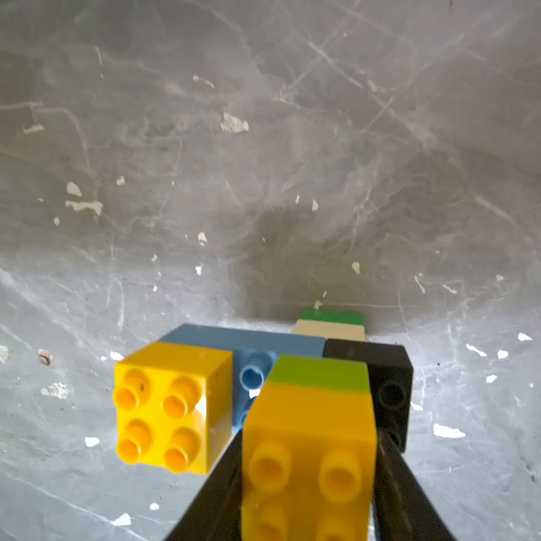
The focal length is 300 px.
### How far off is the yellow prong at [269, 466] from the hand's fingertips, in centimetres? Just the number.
2.7

